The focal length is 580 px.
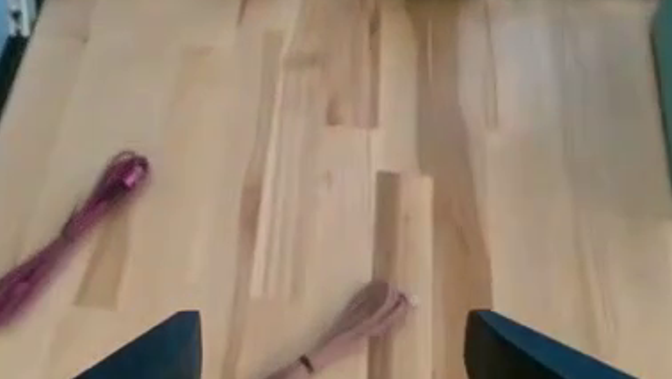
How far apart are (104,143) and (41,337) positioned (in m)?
0.166

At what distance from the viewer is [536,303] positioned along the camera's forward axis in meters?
0.426

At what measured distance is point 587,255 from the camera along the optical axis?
0.448 metres

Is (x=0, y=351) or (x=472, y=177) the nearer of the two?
(x=0, y=351)

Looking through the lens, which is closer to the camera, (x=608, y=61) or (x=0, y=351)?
(x=0, y=351)

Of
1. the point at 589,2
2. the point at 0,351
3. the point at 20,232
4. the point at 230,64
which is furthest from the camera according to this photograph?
the point at 589,2

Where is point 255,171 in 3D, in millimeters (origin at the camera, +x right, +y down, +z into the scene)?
(-66, -14, 465)

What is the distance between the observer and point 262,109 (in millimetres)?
494

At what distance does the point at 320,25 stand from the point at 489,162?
19.8cm

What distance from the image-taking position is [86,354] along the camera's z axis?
0.385 m

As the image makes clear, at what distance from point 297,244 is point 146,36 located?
249mm

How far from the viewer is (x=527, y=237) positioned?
0.451m

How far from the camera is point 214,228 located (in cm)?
43.8

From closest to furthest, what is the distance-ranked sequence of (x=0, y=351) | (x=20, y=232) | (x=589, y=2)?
(x=0, y=351)
(x=20, y=232)
(x=589, y=2)

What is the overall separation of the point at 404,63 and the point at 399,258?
0.187 meters

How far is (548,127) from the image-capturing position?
0.501m

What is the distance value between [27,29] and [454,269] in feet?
1.424

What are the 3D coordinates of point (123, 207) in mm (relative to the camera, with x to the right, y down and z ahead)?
(-168, 14, 441)

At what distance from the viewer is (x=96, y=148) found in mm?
466

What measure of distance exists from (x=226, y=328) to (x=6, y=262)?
178 millimetres

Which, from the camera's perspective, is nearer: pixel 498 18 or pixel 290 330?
pixel 290 330

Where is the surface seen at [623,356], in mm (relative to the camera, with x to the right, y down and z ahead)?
(200, 118, 411)

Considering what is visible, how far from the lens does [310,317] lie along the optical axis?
410 millimetres
